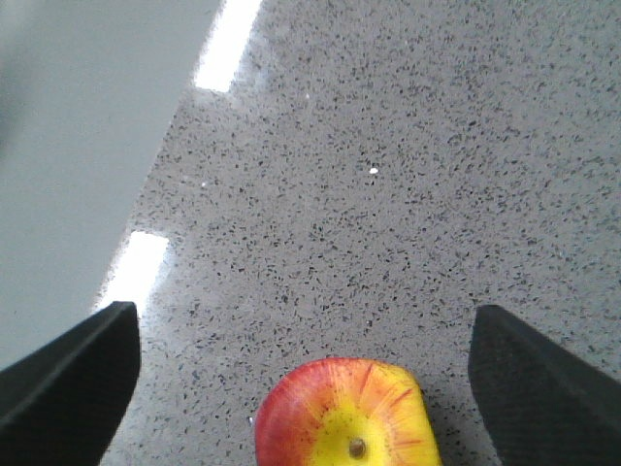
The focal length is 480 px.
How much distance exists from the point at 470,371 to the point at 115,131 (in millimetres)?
1284

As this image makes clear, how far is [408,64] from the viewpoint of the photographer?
0.311m

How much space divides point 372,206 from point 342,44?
122 millimetres

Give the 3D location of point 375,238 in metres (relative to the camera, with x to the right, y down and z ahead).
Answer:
(0.036, 0.011, 0.259)

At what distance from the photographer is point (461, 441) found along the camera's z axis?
21.6cm

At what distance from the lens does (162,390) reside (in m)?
0.230

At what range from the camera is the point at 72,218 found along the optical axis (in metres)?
1.210

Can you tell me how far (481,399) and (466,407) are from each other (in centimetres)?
12.6

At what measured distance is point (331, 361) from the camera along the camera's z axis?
175 millimetres

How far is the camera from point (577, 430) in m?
0.073

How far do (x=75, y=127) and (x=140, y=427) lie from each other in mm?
1242

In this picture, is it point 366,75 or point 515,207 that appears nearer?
point 515,207

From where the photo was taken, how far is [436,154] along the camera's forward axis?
0.281 m

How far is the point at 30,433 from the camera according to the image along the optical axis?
0.249 ft

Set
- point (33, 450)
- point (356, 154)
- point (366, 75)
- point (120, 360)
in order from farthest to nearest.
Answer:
point (366, 75) → point (356, 154) → point (120, 360) → point (33, 450)

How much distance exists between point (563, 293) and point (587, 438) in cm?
19.2

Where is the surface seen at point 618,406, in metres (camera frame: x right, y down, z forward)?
(0.047, 0.029, 0.073)

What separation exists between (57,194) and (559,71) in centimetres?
122.6

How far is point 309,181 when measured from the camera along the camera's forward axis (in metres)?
0.277

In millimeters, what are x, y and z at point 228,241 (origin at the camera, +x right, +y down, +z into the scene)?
(-44, 13, 262)

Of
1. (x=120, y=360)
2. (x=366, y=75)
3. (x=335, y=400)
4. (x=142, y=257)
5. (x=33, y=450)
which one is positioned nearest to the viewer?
(x=33, y=450)

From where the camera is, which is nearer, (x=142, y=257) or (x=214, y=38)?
(x=142, y=257)
